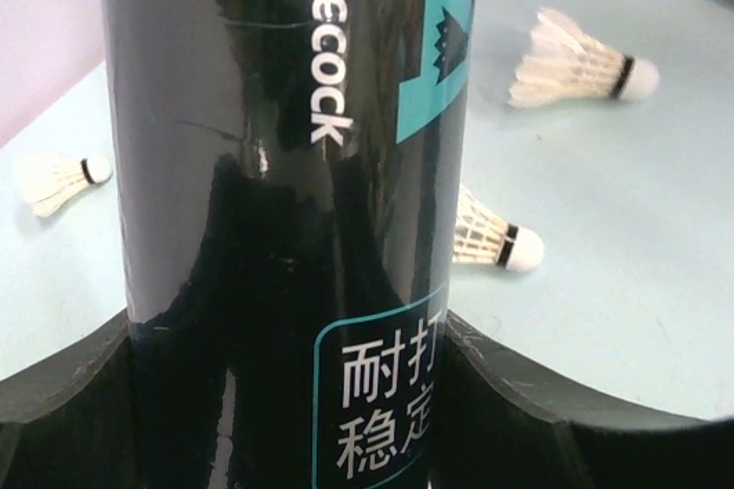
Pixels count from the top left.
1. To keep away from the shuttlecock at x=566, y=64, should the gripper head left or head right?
left
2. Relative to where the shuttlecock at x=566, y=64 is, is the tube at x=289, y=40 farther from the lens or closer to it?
closer
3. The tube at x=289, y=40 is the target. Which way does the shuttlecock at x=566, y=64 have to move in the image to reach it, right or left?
left
